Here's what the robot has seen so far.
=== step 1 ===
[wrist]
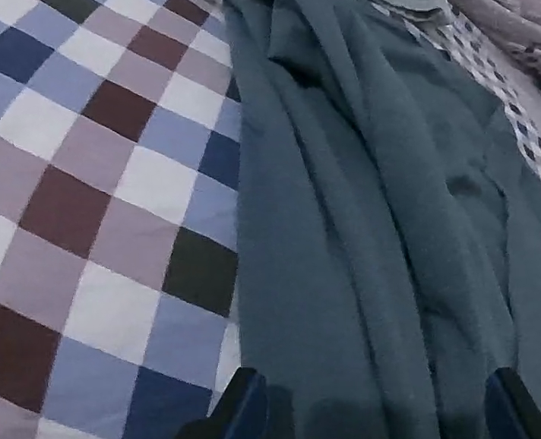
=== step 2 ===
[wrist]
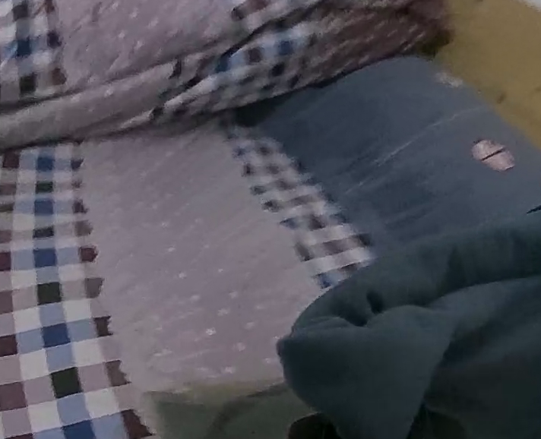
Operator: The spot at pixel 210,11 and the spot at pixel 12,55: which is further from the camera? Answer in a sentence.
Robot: The spot at pixel 210,11 is farther.
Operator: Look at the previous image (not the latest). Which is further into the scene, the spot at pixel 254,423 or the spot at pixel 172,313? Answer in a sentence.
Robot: That would be the spot at pixel 172,313.
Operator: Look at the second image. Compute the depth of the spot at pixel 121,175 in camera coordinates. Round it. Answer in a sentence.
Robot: I'd estimate 58cm.
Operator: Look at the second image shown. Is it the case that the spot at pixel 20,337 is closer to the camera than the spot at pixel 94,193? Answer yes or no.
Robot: yes
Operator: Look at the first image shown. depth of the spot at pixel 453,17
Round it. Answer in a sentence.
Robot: It's about 82cm away.
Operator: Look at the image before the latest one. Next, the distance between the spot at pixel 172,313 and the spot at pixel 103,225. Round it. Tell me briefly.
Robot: Somewhere around 4cm.
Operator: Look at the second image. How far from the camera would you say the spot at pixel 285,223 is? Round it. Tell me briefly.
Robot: About 59cm.
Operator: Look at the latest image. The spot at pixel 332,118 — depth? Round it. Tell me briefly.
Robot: 75cm, roughly.
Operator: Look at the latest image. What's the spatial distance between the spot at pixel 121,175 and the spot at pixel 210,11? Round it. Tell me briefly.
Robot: Somewhere around 24cm.
